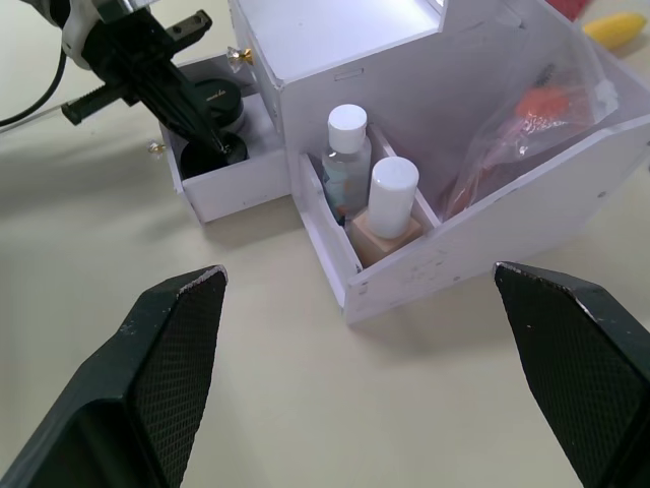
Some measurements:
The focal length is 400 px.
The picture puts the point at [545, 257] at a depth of 0.328 m.
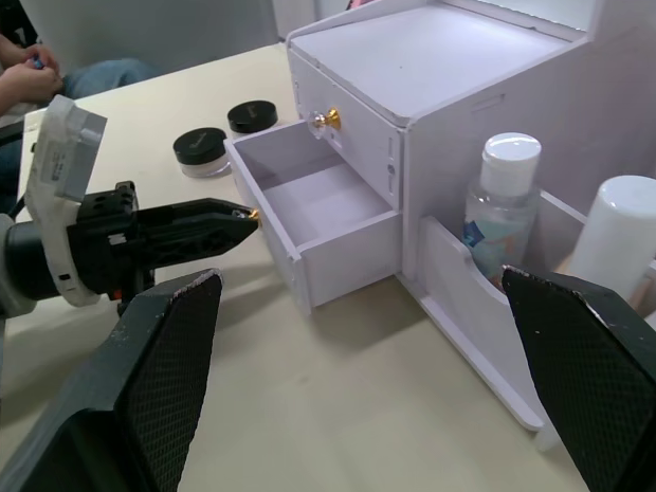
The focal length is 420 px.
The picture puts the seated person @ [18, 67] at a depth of 0.953 m.
